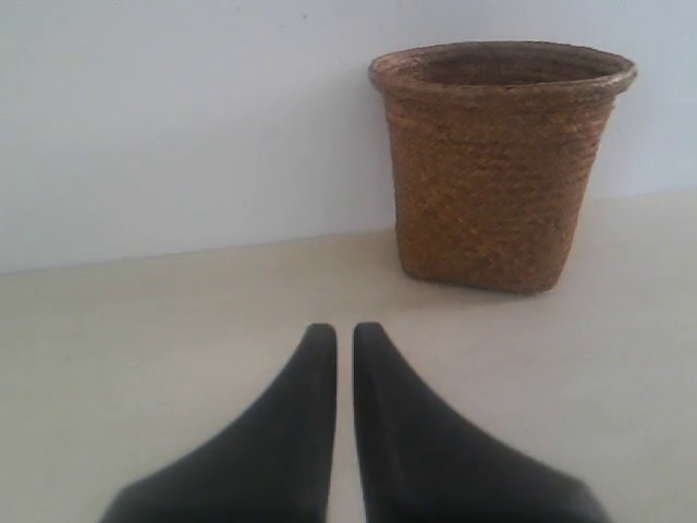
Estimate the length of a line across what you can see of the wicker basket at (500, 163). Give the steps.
True size ≈ 28.5 cm
Opposite edges: (502, 41), (502, 291)
Size in the image = 291 − 41 = 250 px
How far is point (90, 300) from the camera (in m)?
0.572
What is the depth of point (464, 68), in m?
0.621
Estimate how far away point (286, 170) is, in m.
0.637
